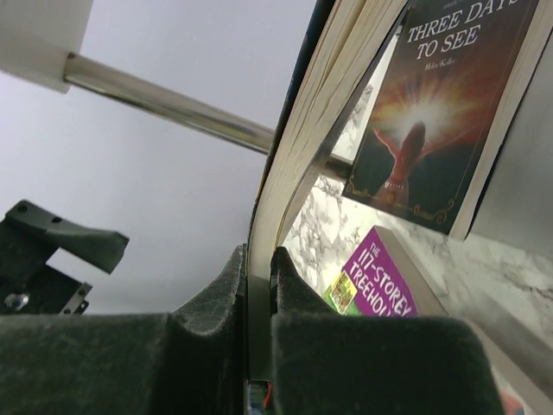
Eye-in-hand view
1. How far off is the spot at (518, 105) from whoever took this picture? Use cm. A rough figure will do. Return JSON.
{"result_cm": 20}
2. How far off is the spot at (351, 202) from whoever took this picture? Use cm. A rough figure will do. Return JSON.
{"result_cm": 46}
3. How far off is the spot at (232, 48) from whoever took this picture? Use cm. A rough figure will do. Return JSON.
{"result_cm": 57}
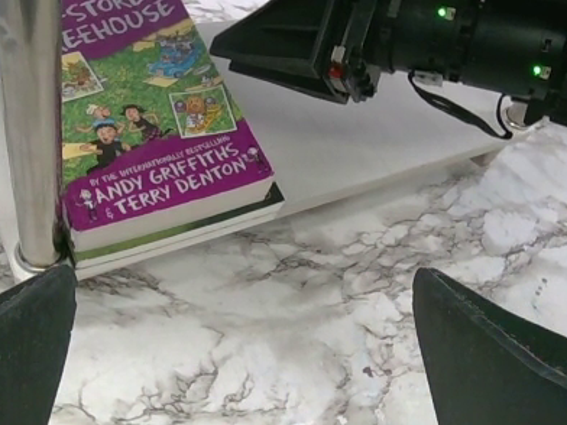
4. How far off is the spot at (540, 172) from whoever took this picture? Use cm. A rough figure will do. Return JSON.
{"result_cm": 64}
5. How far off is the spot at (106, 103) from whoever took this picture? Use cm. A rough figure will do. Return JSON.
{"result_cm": 37}
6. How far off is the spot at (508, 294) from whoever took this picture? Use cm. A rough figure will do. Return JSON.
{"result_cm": 53}
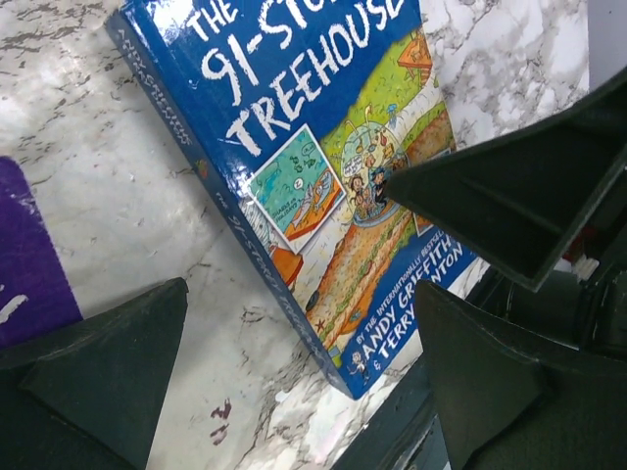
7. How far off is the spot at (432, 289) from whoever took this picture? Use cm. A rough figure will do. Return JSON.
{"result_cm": 13}
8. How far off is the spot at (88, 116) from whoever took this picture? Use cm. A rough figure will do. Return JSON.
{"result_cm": 13}
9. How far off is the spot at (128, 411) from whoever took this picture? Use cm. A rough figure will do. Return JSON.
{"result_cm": 10}
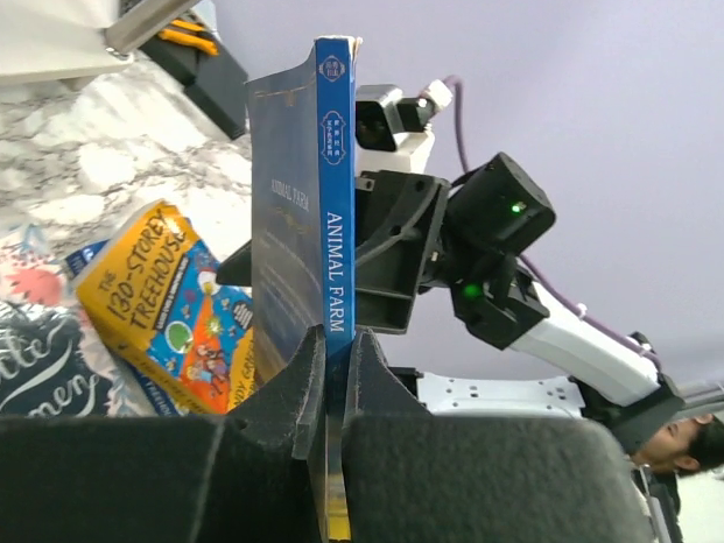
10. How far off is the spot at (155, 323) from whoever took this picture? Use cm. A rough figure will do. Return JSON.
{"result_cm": 37}
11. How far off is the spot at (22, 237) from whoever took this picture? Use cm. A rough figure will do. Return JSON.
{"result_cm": 29}
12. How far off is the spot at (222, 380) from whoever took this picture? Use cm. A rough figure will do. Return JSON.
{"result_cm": 41}
